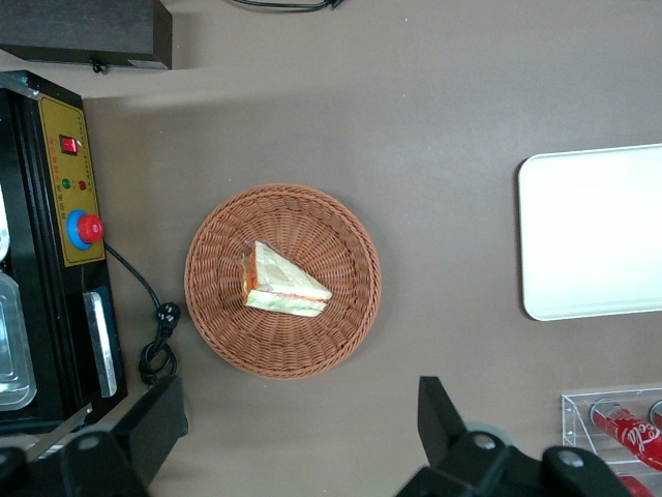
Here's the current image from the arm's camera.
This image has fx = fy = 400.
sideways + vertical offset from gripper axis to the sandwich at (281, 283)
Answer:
The gripper should go 5.7 cm left and 5.1 cm down.
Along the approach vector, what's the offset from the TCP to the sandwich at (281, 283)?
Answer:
38.2 cm.
